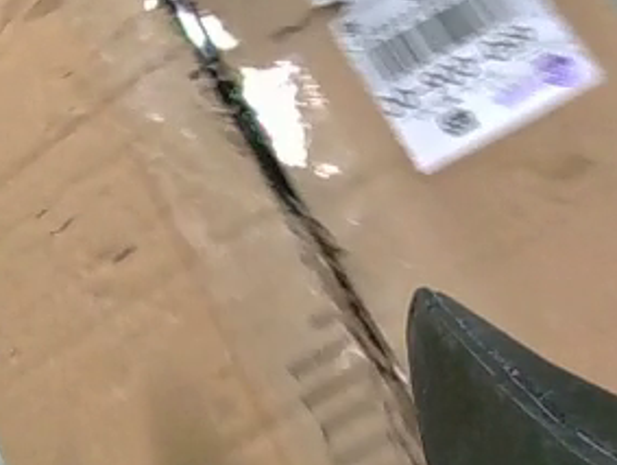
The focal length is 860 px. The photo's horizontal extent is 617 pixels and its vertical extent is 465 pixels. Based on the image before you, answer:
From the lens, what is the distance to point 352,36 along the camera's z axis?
222 mm

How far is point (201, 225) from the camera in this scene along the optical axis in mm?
202

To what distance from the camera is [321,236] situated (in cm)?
20.8

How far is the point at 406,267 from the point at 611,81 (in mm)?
69

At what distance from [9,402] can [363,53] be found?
12.4cm

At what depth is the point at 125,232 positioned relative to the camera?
20.6cm

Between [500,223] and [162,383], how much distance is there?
8.7 centimetres

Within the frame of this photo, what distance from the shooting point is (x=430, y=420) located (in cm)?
13.9

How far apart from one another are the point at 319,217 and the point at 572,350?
0.211 feet

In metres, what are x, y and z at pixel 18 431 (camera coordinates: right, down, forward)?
(-0.070, 0.048, 0.203)

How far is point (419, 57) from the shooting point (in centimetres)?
22.0

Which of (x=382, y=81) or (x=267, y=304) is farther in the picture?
(x=382, y=81)

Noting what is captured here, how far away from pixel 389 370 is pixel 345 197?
43mm

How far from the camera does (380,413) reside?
191 mm

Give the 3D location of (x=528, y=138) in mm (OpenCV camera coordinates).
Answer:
(53, -23, 212)

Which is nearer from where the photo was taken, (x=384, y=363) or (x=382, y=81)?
(x=384, y=363)

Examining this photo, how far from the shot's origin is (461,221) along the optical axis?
0.207 metres

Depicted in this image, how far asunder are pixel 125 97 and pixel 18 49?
0.036m

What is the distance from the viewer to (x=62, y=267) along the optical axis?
0.682 feet

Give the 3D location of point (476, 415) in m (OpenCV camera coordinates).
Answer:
(0.021, 0.023, 0.114)
